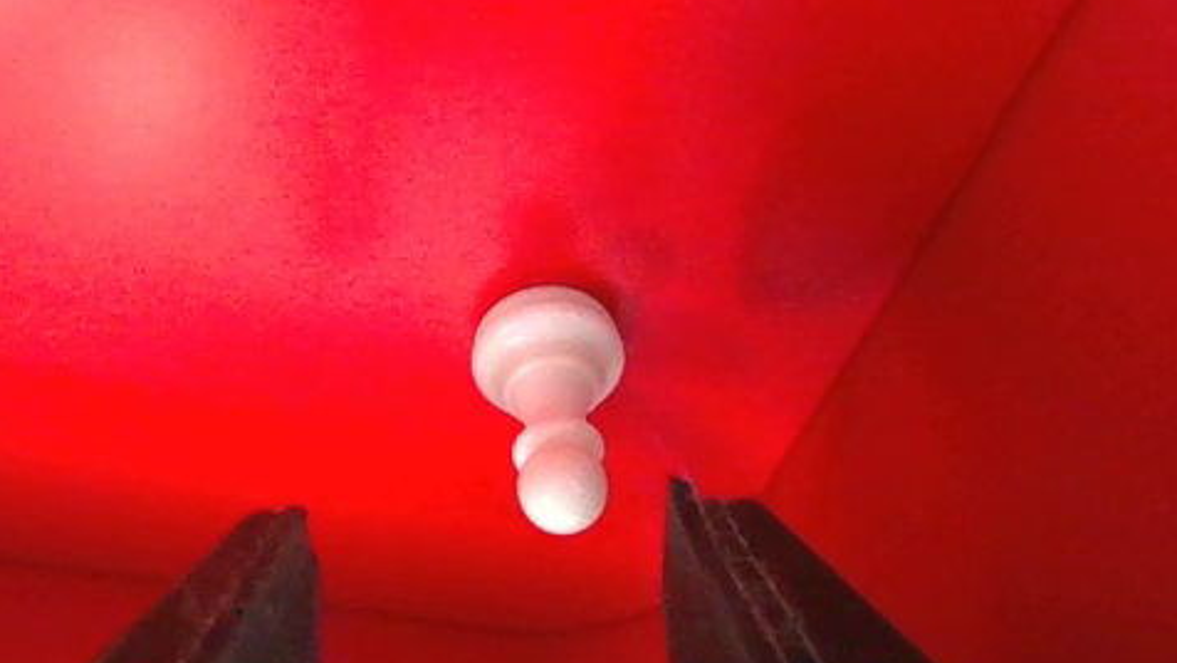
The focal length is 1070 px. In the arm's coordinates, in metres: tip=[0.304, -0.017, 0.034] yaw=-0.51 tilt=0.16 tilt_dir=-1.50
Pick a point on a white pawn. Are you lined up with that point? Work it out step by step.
White pawn: pixel (550, 350)
Where the gripper would land: (508, 511)
Gap right in the picture ≈ 0.005 m
Gap up in the picture ≈ 0.009 m
Picture right, in the arm's axes = (cos(yaw), sin(yaw)) = (cos(-0.51), sin(-0.51)) = (0.873, -0.488)
Picture up, in the arm's axes = (-sin(yaw), cos(yaw)) = (0.488, 0.873)
Move = gap right · picture right + gap up · picture up = 0.005 · (0.873, -0.488) + 0.009 · (0.488, 0.873) = (0.009, 0.005) m
New position = tip + move = (0.304, -0.017) + (0.009, 0.005) = (0.313, -0.012) m
Distance to move = √(0.009² + 0.005²) = 0.010 m
Lined up (within 0.02 m)? 0.010 < 0.02, so yes
